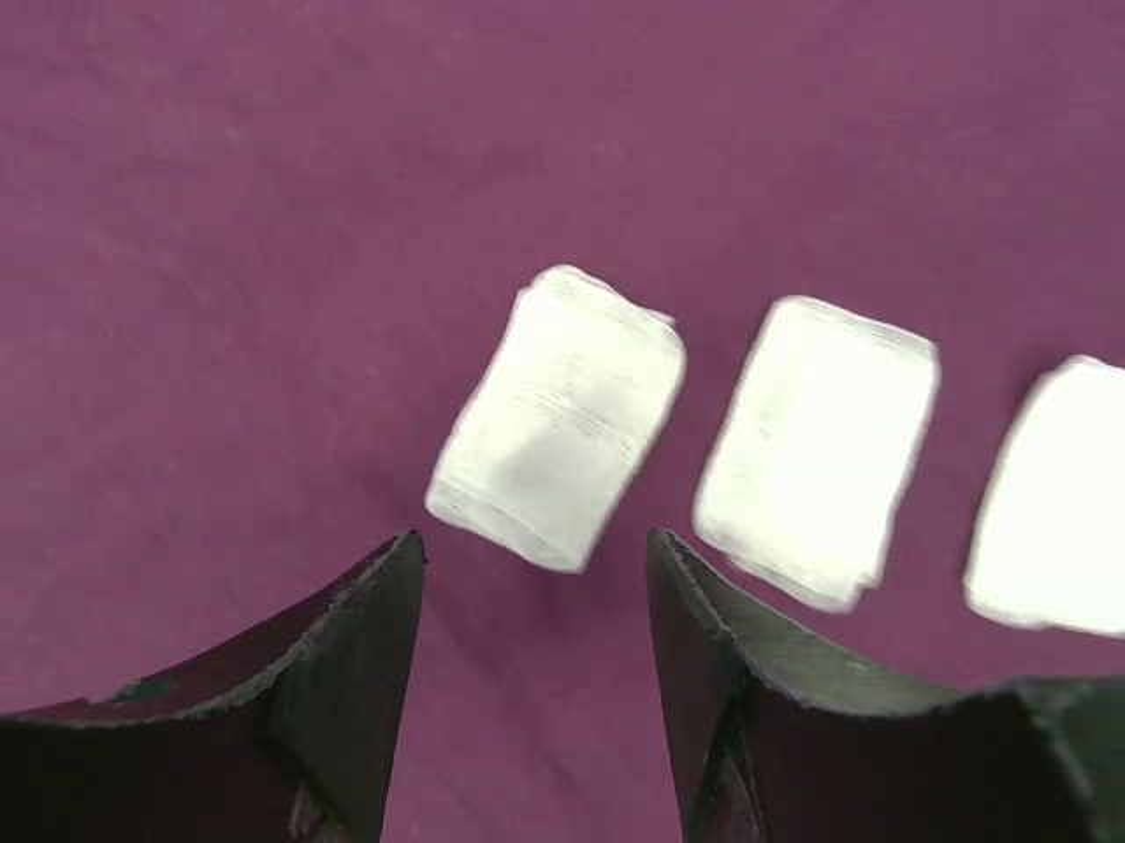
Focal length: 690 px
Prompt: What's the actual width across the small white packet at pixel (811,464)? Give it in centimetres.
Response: around 5.1 cm

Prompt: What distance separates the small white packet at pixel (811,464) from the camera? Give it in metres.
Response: around 0.183 m

